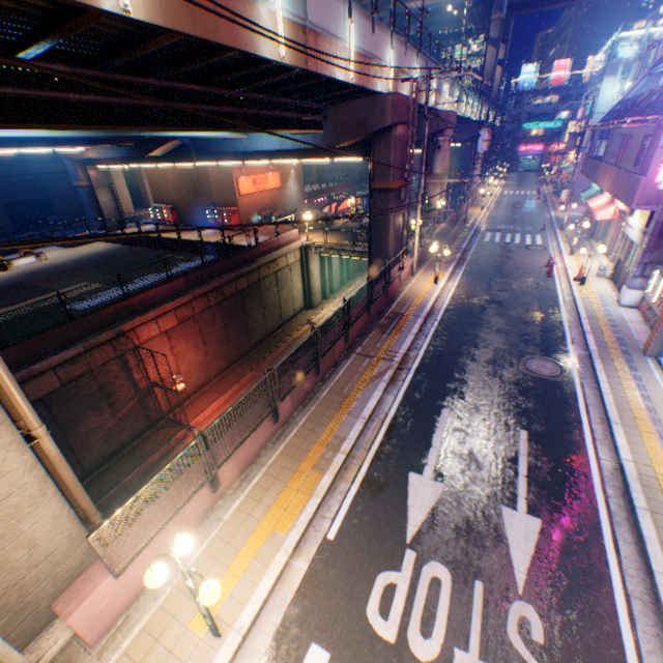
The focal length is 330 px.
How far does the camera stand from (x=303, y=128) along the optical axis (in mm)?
17188

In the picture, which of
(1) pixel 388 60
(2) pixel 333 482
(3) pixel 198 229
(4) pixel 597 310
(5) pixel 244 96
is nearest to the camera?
(3) pixel 198 229

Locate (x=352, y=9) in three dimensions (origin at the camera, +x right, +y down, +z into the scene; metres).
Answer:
(0.82, -12.46, 12.84)

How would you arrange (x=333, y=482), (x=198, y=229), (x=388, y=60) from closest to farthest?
(x=198, y=229) → (x=333, y=482) → (x=388, y=60)

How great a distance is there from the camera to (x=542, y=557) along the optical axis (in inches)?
258

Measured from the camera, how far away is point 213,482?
727 cm

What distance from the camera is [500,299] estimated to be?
56.0 ft

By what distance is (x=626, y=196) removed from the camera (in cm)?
1454

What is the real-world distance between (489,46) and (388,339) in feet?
190

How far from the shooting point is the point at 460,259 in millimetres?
23078

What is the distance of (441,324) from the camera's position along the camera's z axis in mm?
15047

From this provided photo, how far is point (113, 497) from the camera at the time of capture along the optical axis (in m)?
14.7

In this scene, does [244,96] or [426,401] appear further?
[244,96]

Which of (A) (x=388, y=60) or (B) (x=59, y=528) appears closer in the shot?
(B) (x=59, y=528)

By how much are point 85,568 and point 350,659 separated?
5.45 meters

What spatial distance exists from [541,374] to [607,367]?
7.27ft

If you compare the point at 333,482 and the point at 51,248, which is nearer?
the point at 333,482

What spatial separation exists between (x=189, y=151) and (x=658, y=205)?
28.4 meters

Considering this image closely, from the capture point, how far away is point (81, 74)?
8172 millimetres

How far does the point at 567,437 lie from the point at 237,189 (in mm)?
31674

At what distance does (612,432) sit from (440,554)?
6112mm

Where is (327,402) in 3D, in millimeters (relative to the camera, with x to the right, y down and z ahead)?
(-115, 2248, 10500)

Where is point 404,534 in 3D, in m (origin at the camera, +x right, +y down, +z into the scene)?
(1.56, 4.32, 7.07)
